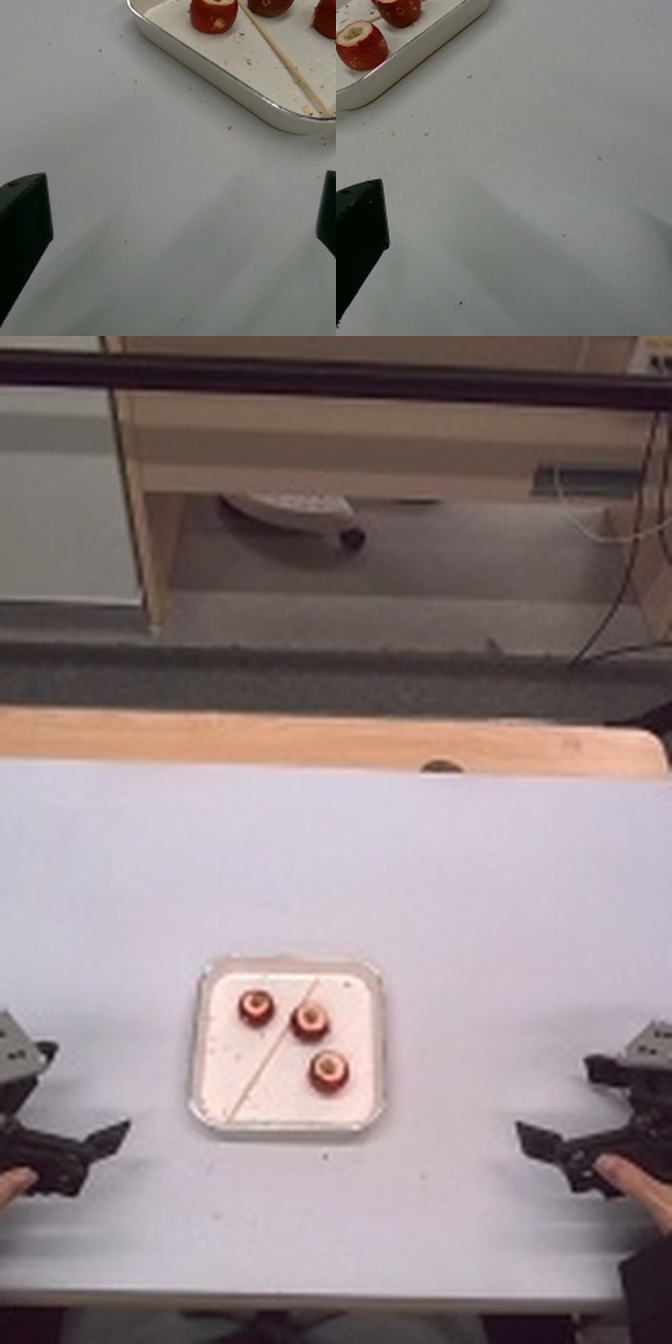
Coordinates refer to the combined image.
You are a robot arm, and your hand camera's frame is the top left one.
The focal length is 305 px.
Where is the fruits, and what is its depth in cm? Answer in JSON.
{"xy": [213, 16], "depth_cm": 18.0}
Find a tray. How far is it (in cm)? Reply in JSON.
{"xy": [276, 117], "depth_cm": 14.3}
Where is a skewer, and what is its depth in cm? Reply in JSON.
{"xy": [289, 65], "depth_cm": 17.6}
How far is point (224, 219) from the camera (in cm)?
12.8
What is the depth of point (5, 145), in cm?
14.5
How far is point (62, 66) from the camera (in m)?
0.175
